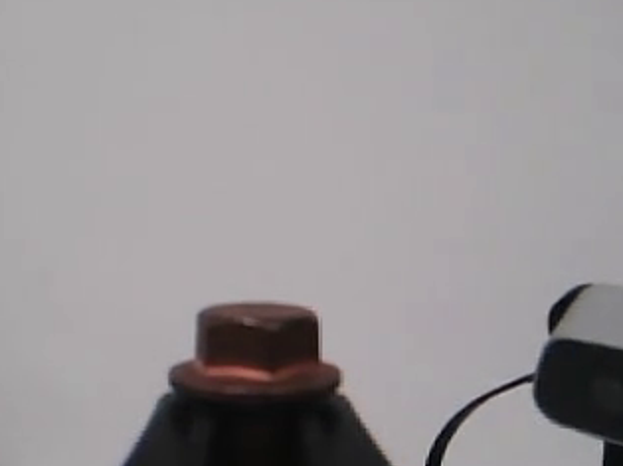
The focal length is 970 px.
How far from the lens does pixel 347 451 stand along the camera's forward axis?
9.9 centimetres

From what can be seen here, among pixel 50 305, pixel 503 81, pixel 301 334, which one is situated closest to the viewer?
pixel 301 334

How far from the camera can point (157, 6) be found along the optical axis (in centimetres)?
75.1

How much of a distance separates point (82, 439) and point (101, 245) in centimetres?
15.8

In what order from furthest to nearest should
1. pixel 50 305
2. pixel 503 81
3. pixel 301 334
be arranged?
pixel 50 305 → pixel 503 81 → pixel 301 334

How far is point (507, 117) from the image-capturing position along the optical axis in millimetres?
692

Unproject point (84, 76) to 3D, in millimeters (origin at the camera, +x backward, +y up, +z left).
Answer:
(-768, 126, 182)

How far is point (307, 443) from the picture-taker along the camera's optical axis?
10.2 cm

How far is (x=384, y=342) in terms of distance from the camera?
720 millimetres

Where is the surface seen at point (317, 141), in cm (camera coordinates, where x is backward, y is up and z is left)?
(-72.6, 6.9, -0.4)

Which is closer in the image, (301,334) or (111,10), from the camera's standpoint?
(301,334)

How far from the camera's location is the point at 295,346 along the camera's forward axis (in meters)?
0.110

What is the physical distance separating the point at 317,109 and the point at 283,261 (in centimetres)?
11.7

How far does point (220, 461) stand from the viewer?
0.107m

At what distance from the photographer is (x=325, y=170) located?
2.379ft

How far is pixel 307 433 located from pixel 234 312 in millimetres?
17

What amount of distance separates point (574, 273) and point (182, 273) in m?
0.288

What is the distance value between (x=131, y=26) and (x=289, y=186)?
181 mm

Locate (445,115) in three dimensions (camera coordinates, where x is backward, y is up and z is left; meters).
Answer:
(-0.702, 0.084, -0.096)

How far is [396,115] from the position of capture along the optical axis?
0.711 metres

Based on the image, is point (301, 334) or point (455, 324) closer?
point (301, 334)
